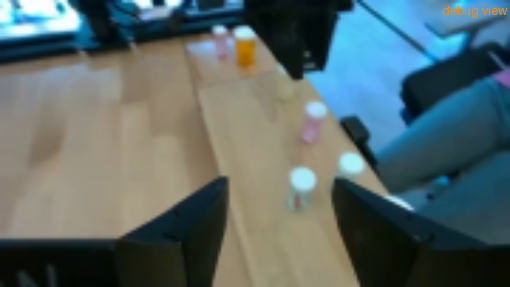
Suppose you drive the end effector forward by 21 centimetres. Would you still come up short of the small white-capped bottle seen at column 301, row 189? Nope
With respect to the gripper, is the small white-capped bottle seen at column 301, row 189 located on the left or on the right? right
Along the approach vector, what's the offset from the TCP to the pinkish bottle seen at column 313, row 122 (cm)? 23.0
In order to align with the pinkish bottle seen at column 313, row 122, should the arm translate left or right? right
